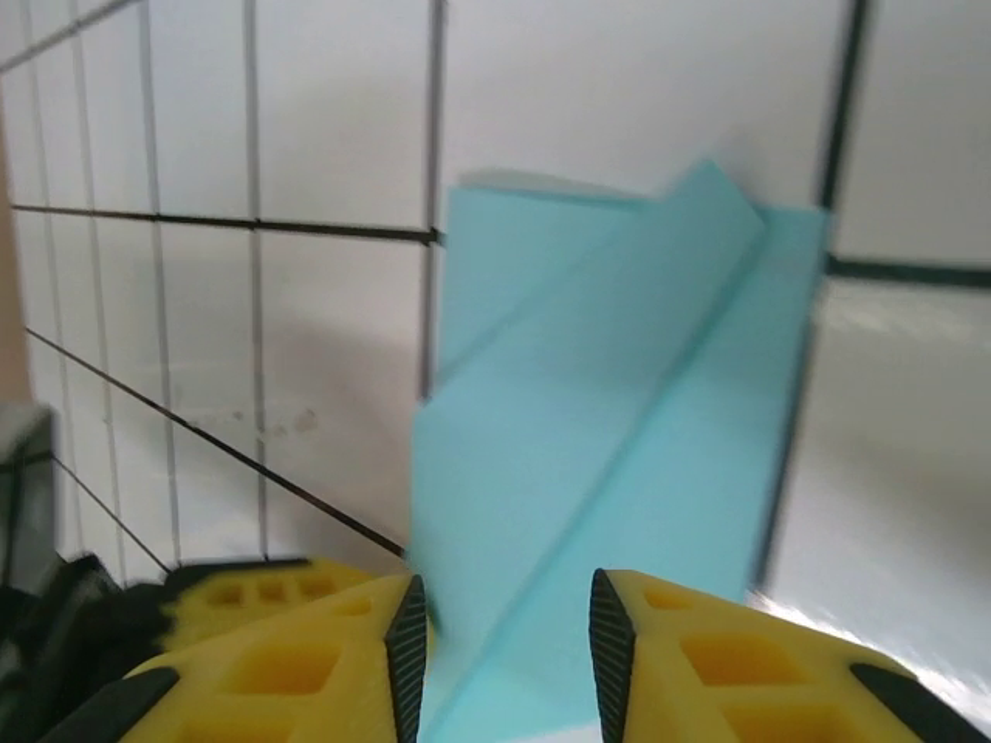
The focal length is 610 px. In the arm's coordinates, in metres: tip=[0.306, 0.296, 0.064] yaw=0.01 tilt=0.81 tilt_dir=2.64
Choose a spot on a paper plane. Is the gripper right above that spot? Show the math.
Paper plane: at (620, 403)
Going straight down, the gripper lands at: (671, 516)
Error right in the image ≈ -0.012 m
Error up in the image ≈ 0.023 m
Image right, in the arm's axes = (cos(yaw), sin(yaw)) = (cos(0.01), sin(0.01)) = (1.000, 0.010)
Image up, in the arm's axes = (-sin(yaw), cos(yaw)) = (-0.010, 1.000)
Move = error right · image right + error up · image up = -0.012 · (1.000, 0.010) + 0.023 · (-0.010, 1.000) = (-0.012, 0.023) m
Target = tip + move = (0.306, 0.296) + (-0.012, 0.023) = (0.294, 0.319) m
Length of the move = √((-0.012)² + 0.023²) = 0.026 m
Lined up (within 0.02 m)? 0.026 ≥ 0.02, so no
